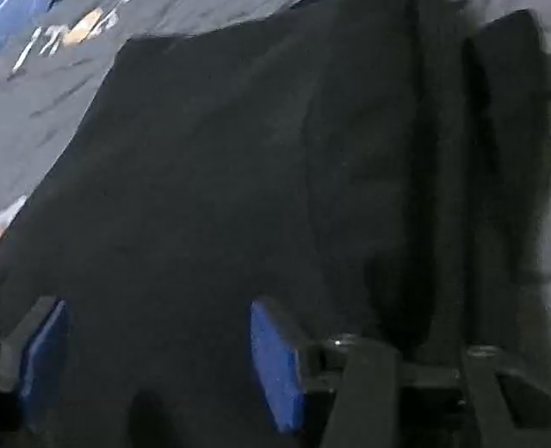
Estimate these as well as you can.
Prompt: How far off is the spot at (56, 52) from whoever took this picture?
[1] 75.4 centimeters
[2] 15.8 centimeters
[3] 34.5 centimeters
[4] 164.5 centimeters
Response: 1

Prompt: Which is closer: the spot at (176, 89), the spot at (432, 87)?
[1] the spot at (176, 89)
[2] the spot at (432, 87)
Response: 2

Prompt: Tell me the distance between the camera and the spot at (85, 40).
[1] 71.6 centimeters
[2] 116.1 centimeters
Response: 1

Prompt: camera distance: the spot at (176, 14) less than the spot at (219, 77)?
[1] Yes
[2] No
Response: 2

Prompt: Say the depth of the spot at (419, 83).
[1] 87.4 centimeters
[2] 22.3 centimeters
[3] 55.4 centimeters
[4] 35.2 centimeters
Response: 2

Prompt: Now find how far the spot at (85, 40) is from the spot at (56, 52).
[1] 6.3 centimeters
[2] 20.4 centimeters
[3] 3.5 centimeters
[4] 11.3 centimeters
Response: 1

